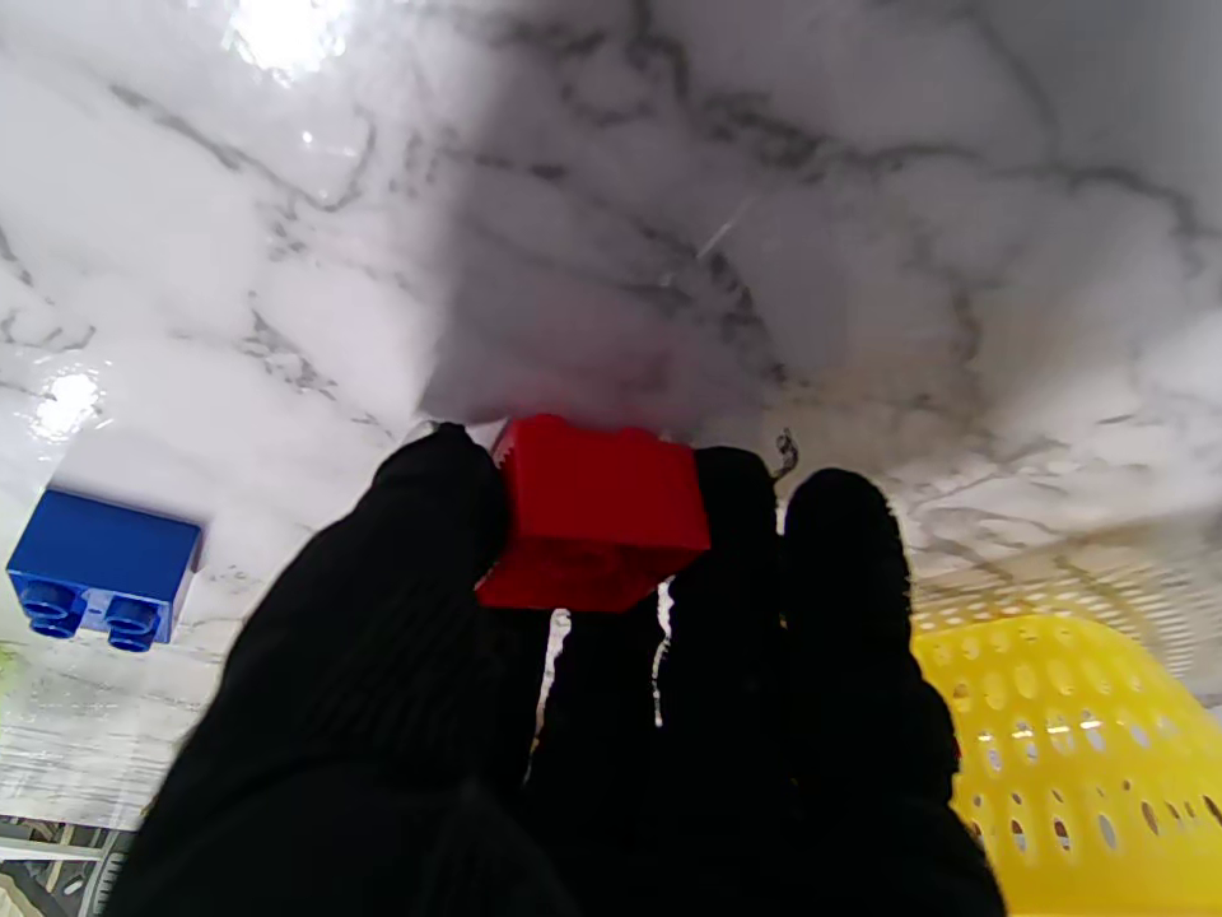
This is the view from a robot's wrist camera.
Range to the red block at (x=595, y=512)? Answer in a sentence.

The photo places the red block at (x=595, y=512) at a depth of 0.108 metres.

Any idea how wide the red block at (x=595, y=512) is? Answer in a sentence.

Side to side, the width of the red block at (x=595, y=512) is about 0.034 metres.

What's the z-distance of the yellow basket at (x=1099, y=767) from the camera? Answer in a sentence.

In this image, the depth of the yellow basket at (x=1099, y=767) is roughly 0.136 metres.

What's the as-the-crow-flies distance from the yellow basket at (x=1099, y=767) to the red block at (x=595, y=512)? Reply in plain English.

Straight-line distance, the yellow basket at (x=1099, y=767) to the red block at (x=595, y=512): 0.117 metres.

